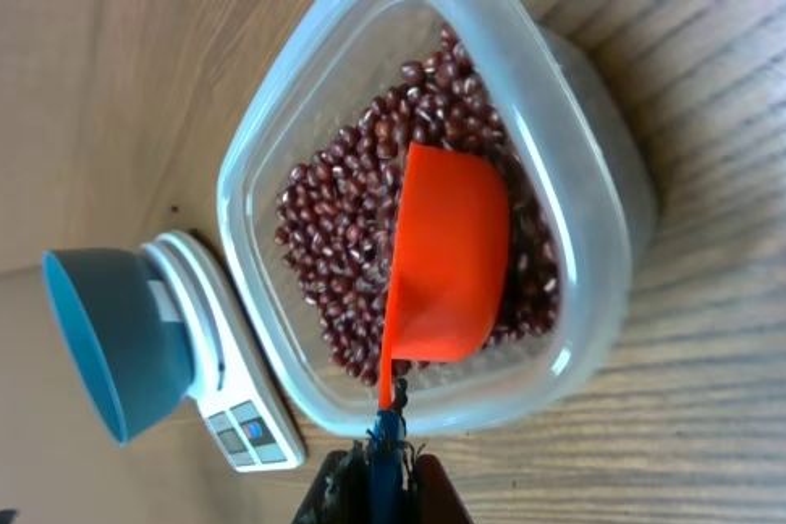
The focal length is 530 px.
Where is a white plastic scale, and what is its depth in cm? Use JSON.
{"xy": [248, 421], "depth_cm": 42.5}
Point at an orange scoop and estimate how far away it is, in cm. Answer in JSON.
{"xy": [453, 211], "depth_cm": 13.8}
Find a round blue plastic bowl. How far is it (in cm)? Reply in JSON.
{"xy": [130, 346], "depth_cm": 37.0}
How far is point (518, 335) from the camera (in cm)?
15.9
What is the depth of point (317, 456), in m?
0.393
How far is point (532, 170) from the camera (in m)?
0.102
